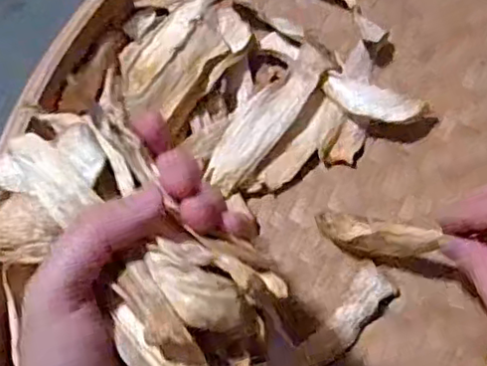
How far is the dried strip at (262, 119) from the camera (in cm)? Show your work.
Endpoints: (319, 50), (210, 185)
Real size ≈ 11.0 cm
Apparent size = sqrt((319 - 210)^2 + (185 - 50)^2) = 174 px
Focal length ≈ 630 px
Depth = focal length * real size / apparent size = 630 * 11.0 / 174 = 39.8 cm
